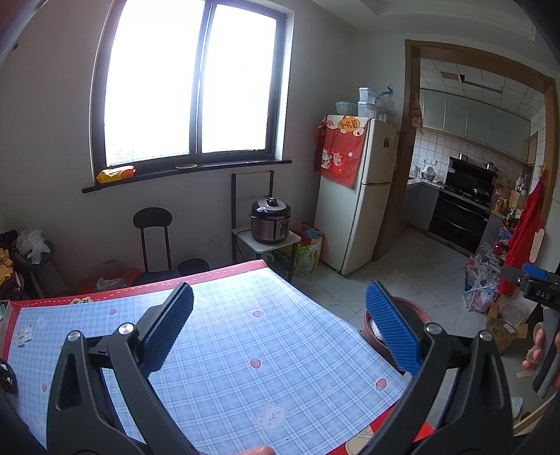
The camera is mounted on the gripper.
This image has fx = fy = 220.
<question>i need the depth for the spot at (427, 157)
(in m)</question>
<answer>I'd say 2.983 m.</answer>
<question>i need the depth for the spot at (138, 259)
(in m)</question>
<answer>I'd say 1.242 m.</answer>
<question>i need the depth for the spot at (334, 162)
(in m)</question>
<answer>I'd say 1.697 m.</answer>
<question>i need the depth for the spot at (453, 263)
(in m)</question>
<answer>I'd say 2.145 m.</answer>
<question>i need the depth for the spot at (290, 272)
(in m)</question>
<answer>I'd say 1.750 m.</answer>
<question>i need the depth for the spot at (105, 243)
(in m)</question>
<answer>I'd say 1.045 m.</answer>
